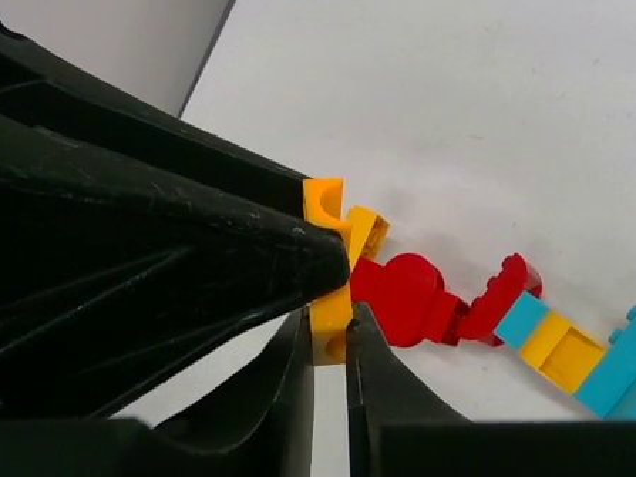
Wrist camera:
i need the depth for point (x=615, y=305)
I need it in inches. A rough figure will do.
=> The camera is 13 inches from point (x=615, y=305).
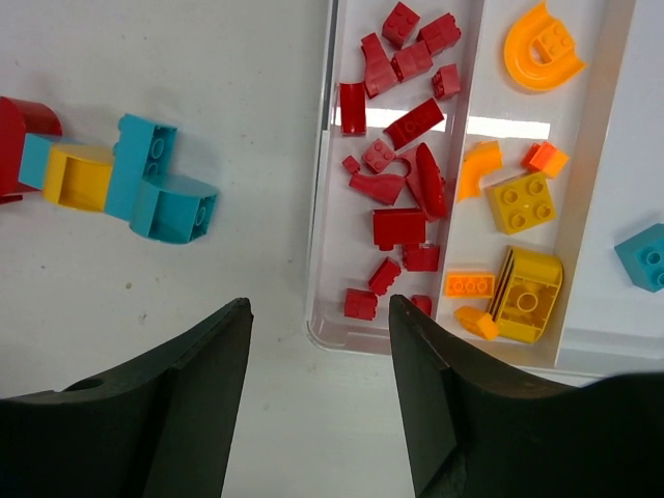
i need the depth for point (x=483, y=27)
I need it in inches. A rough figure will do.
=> The camera is 10 inches from point (x=483, y=27).
